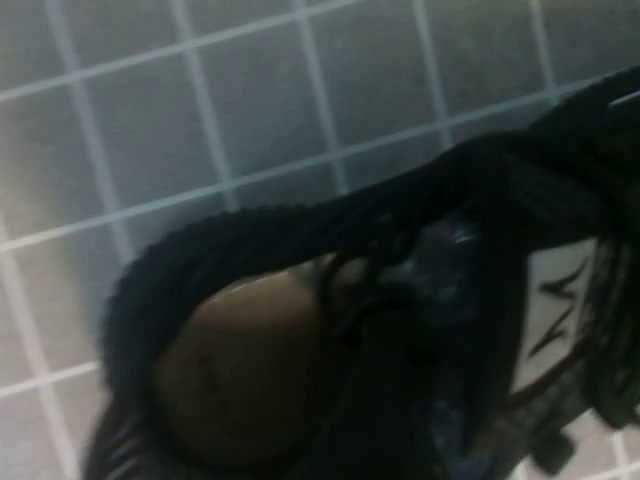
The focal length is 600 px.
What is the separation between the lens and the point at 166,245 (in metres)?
0.207

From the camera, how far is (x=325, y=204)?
8.14 inches

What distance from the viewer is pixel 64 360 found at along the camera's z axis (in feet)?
0.688

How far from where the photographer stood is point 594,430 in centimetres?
22.5

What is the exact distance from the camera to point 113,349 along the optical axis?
0.682ft

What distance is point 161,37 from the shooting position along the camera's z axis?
0.659 ft

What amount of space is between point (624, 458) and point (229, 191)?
0.582 feet

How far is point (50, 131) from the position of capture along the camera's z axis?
0.662ft

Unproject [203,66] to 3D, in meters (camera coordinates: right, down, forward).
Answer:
(-0.036, -0.061, 0.202)

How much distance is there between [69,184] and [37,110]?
26 mm

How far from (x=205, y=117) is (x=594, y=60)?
13.5 centimetres

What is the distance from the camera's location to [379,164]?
20.9 cm

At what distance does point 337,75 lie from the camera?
0.205 meters

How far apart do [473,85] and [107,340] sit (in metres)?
0.154

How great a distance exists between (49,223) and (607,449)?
0.712 ft

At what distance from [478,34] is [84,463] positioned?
0.665 feet

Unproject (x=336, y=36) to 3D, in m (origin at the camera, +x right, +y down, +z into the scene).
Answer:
(0.008, -0.071, 0.204)

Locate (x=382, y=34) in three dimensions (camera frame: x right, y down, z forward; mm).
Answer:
(24, -72, 205)
